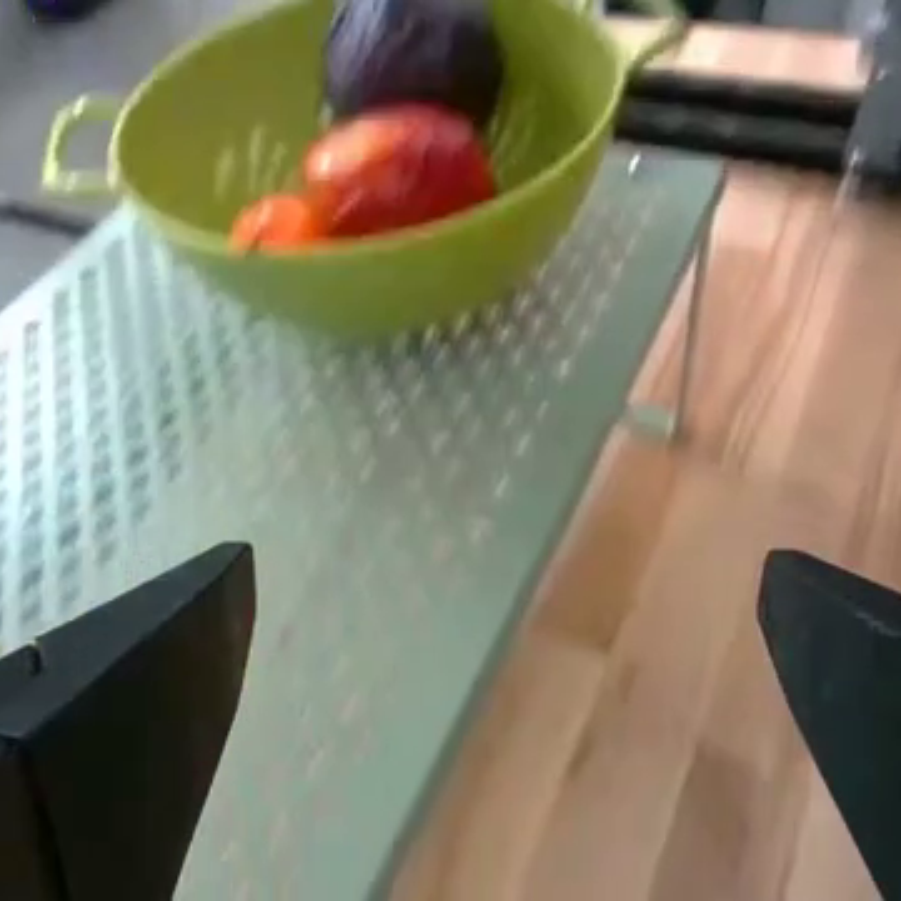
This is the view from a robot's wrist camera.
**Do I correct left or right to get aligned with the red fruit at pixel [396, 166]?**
I'm going with left.

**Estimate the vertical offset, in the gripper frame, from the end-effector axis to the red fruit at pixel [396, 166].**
Move 0.055 metres up.

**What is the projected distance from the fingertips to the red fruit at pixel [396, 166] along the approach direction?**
The red fruit at pixel [396, 166]: 0.141 metres.

